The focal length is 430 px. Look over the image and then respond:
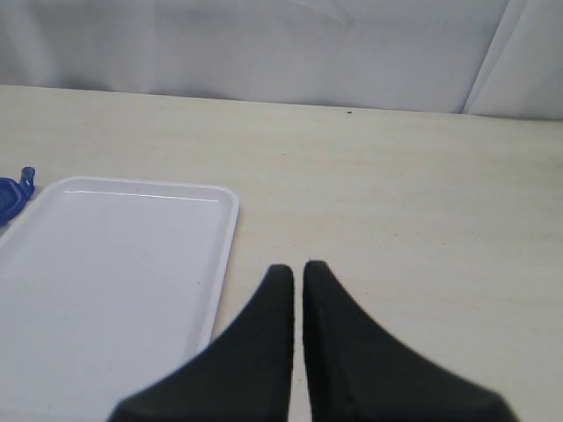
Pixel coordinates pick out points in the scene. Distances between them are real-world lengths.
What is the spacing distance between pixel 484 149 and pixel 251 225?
0.35 meters

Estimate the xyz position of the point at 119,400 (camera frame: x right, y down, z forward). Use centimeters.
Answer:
(-10.5, 13.5, 28.5)

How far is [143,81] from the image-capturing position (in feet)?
2.18

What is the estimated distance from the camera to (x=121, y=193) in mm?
458

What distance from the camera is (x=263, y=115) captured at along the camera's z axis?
63.7cm

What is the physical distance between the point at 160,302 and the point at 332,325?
294 mm

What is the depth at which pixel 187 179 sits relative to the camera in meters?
0.49

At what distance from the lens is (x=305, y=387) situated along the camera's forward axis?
0.984ft

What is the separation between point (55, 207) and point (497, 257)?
0.43 meters

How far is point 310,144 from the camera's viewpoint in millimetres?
569

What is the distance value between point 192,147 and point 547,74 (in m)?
0.49

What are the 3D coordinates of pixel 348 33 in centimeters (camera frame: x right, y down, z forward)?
(9.2, -21.5, 58.6)

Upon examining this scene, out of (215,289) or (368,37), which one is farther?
(368,37)

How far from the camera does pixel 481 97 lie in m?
0.63

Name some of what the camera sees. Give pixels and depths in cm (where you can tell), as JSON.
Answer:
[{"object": "tray", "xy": [114, 281], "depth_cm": 36.3}, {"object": "blue lid", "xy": [9, 199]}]

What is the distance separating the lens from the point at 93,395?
28.6 cm

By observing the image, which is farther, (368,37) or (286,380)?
(368,37)

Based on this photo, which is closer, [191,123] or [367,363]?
[367,363]
